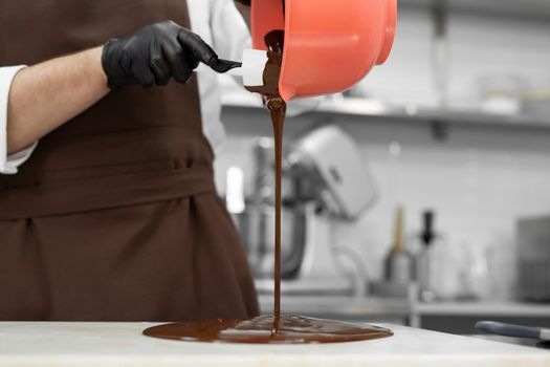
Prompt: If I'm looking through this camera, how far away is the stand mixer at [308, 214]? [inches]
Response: roughly 113 inches

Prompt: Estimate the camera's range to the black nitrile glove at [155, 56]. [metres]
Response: roughly 1.42 metres

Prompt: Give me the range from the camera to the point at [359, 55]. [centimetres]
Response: roughly 127 centimetres

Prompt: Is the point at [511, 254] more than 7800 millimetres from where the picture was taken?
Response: nope

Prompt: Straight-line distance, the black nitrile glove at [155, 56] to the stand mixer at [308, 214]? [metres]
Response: roughly 1.48 metres

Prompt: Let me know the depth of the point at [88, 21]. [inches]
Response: roughly 64 inches

